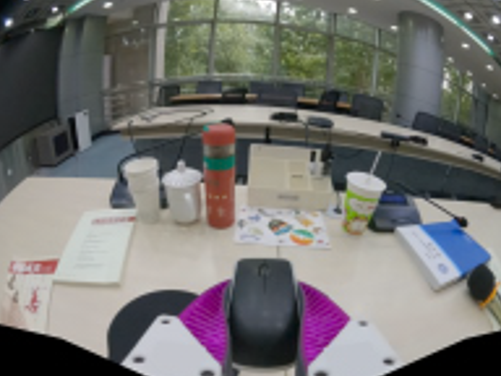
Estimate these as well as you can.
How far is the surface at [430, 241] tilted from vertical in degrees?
88
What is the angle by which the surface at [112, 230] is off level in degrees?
1
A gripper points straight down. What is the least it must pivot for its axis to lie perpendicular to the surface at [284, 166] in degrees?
27
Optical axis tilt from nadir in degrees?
62
